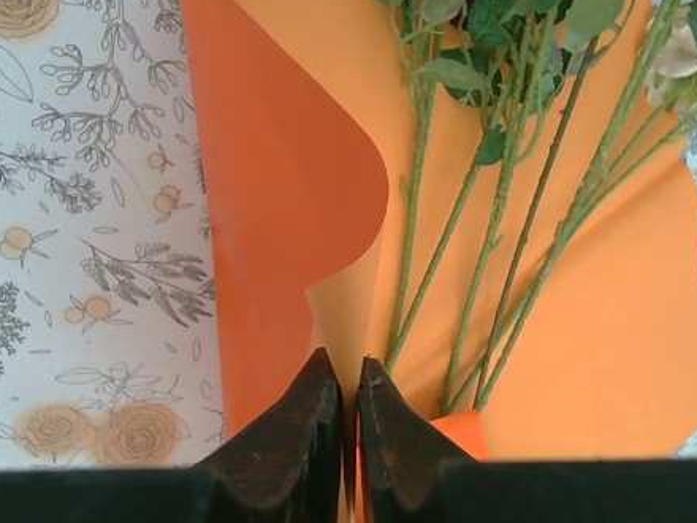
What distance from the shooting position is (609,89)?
1.334ft

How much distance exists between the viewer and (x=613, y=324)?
1.571 ft

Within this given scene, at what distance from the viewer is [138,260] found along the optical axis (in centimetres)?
30.1

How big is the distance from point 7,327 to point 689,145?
464mm

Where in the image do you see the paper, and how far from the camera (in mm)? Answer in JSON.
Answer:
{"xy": [618, 351], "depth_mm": 490}

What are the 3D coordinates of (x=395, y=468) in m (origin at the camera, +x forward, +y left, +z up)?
(0.077, -0.006, -0.026)

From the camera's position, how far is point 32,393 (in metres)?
0.294

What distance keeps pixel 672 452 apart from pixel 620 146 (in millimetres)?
319

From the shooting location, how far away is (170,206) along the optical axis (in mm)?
300

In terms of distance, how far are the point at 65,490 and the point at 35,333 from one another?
0.288 m

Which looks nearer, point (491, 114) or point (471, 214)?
point (491, 114)

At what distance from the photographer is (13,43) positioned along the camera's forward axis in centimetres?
25.4

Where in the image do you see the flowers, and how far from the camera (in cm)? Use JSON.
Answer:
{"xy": [523, 0], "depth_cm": 30.8}

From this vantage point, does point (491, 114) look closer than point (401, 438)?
No

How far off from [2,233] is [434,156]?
0.226m

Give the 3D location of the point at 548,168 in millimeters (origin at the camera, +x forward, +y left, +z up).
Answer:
(386, -124, 57)

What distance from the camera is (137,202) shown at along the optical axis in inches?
11.54

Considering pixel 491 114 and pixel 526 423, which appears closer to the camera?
pixel 491 114

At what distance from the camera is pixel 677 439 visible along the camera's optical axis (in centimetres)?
56.9
